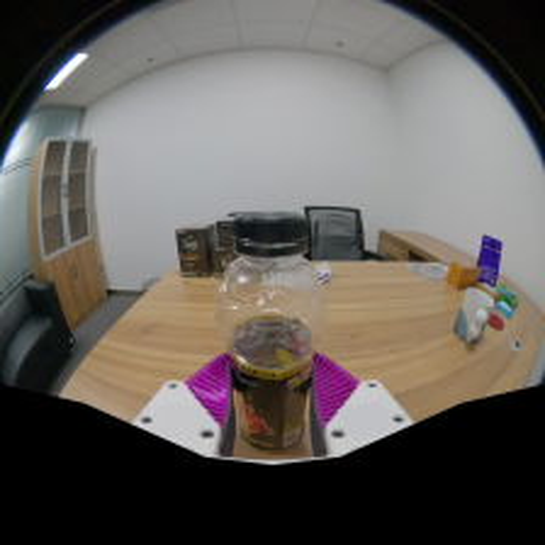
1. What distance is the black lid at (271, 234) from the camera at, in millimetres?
92mm
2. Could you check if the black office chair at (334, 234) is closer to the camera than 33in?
nope
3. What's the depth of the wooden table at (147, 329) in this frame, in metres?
0.361m
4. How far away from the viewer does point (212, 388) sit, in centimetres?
9.4cm
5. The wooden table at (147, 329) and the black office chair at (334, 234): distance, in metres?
1.192m
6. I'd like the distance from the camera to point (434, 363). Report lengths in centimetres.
25.4cm
